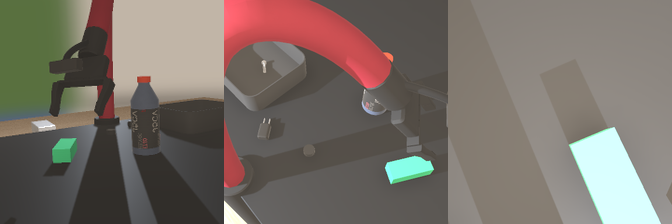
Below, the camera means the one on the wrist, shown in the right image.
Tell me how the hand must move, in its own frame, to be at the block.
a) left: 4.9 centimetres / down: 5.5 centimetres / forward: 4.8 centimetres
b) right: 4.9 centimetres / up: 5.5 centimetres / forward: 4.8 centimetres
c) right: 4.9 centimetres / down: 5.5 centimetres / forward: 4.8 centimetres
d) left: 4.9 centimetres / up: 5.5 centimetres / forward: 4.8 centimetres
c
